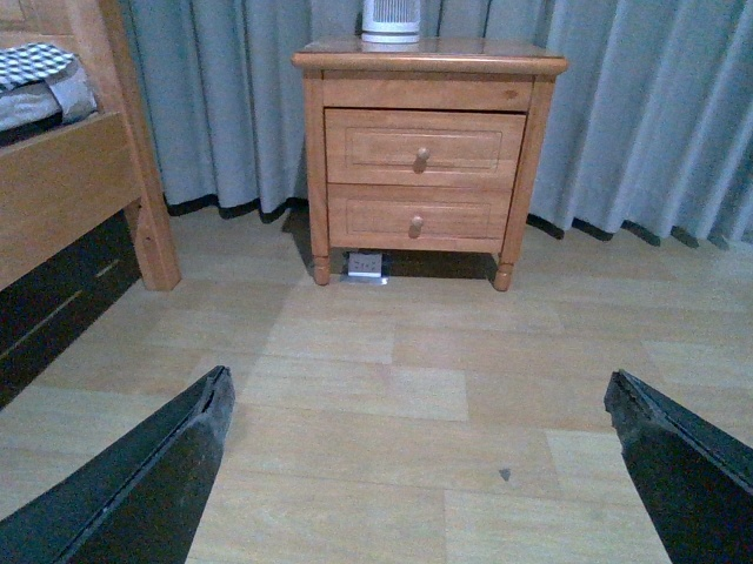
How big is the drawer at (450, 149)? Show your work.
True span ≈ 38.1 cm
Opposite edges: (326, 144), (519, 152)
Apparent span = √((519 − 326)² + (152 − 144)²) = 193 px
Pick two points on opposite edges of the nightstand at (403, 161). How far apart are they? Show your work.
True span ≈ 45.4 cm
Opposite edges: (307, 159), (536, 165)
Apparent span = √((536 − 307)² + (165 − 159)²) = 229 px
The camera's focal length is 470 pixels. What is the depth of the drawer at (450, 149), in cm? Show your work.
Depth = focal length × true span ÷ apparent span = 470 × 38.1 ÷ 193 = 92.8 cm
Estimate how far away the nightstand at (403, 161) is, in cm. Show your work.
Depth = focal length × true span ÷ apparent span = 470 × 45.4 ÷ 229 = 93.2 cm
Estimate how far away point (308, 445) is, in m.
0.71
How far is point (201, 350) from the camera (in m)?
0.90
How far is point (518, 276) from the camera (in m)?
1.15
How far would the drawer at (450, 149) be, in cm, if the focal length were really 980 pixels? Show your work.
Depth = focal length × true span ÷ apparent span = 980 × 38.1 ÷ 193 = 193.5 cm
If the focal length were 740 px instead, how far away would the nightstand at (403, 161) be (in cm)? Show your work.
Depth = focal length × true span ÷ apparent span = 740 × 45.4 ÷ 229 = 146.7 cm
